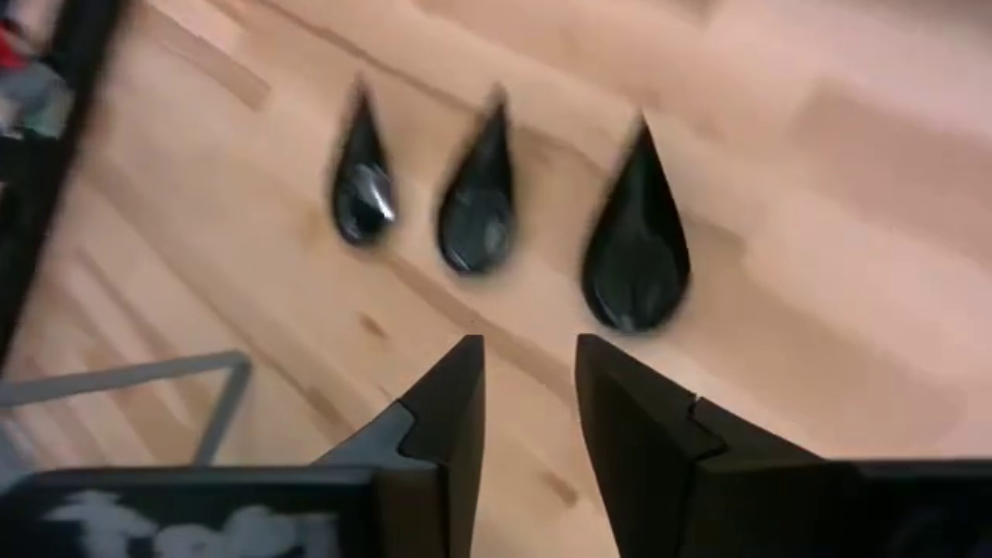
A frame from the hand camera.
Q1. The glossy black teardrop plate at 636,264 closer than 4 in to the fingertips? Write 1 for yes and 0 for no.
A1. 0

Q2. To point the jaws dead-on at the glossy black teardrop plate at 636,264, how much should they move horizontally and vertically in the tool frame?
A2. 2.2 in to the right, 0.8 in down

